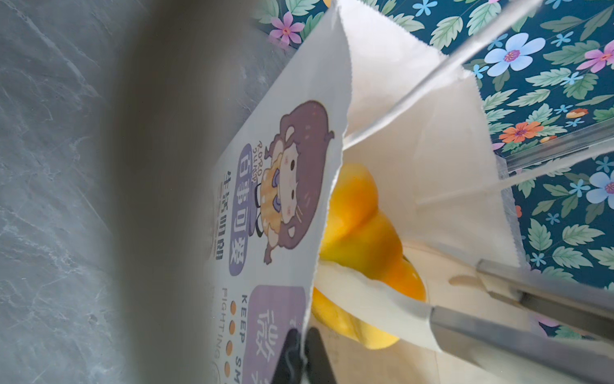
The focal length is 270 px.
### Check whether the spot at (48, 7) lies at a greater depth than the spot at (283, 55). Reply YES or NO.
NO.

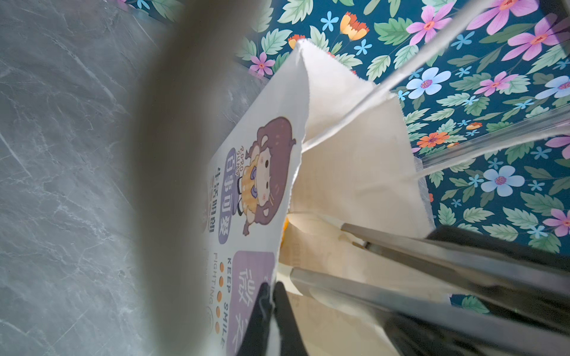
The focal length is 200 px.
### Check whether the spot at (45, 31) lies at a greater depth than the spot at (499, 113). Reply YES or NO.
NO.

